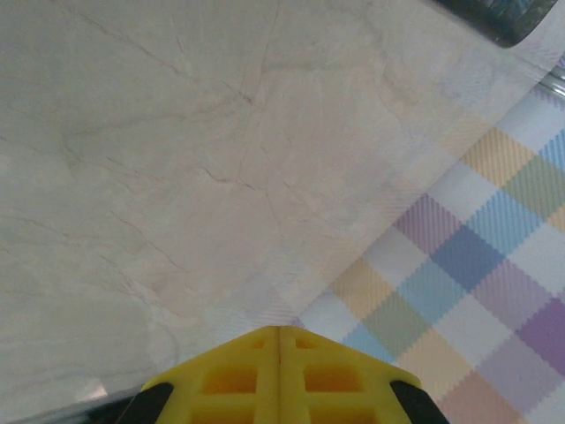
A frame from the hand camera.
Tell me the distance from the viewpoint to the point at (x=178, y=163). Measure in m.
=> 0.179 metres.
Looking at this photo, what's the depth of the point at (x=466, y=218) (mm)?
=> 635 millimetres.
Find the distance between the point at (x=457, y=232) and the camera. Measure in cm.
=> 63.5 centimetres.
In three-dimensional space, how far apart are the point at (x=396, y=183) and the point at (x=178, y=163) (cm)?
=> 34.4 centimetres.
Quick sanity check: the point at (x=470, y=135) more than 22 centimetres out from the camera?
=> Yes.
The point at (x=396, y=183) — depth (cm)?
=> 45.3 centimetres.
